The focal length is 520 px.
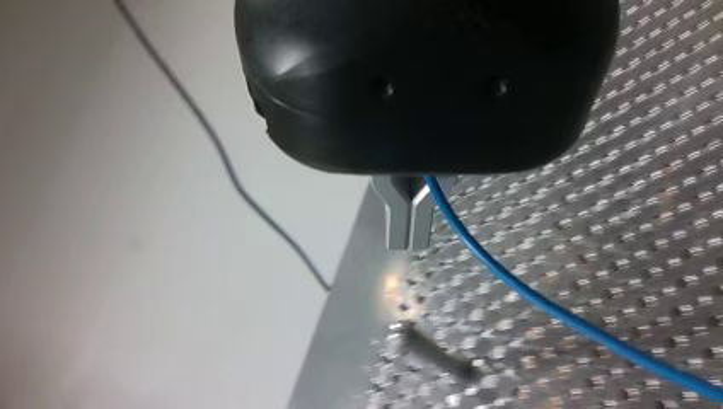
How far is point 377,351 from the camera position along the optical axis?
0.375 metres

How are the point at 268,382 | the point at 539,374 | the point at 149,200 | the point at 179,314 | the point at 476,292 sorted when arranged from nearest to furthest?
the point at 539,374 < the point at 476,292 < the point at 268,382 < the point at 179,314 < the point at 149,200

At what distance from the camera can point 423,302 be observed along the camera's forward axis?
37.7cm

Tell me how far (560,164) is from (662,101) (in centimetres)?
8.5

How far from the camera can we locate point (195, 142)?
1.669ft

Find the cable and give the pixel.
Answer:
[546, 311]

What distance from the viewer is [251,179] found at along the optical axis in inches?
18.53

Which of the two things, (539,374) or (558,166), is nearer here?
(539,374)

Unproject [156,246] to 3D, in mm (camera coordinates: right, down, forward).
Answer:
(-195, 24, 479)

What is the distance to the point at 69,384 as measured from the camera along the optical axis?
1.516ft

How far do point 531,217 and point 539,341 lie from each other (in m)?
0.089

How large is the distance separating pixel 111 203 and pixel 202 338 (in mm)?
185

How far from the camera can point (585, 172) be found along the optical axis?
0.375 meters

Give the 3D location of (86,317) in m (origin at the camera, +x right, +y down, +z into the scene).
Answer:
(-0.258, 0.089, 0.478)

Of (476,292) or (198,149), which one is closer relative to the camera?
(476,292)

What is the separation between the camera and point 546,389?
1.090ft

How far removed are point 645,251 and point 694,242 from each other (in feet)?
0.097

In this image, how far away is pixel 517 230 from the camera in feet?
1.230
